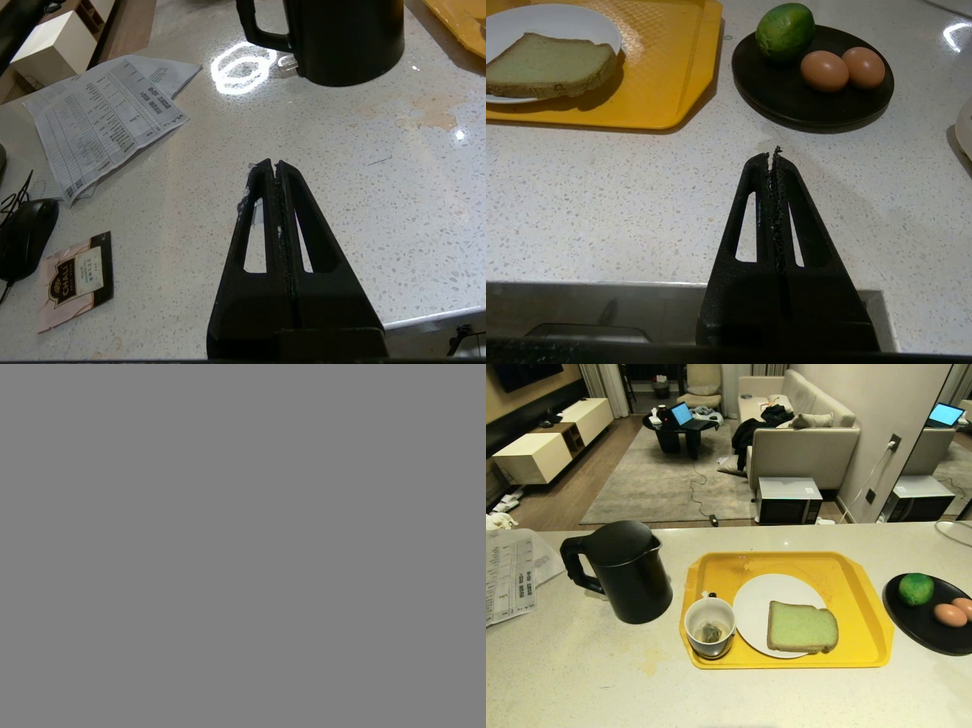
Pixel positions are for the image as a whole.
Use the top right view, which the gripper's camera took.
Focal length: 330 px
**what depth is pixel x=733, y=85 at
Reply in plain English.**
Relative to the camera, pixel x=733, y=85 sits at a depth of 16.1 inches.

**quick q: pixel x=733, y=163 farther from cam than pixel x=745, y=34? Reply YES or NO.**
NO

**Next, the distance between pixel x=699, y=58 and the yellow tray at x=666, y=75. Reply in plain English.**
The real-world distance between pixel x=699, y=58 and the yellow tray at x=666, y=75 is approximately 2.0 inches.

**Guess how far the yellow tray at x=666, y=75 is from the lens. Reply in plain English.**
Looking through the camera, the yellow tray at x=666, y=75 is about 16.2 inches away.

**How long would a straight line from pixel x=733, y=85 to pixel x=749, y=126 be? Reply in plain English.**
The distance of pixel x=733, y=85 from pixel x=749, y=126 is about 2.9 inches.

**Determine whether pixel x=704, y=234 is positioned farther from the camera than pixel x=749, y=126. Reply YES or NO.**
NO

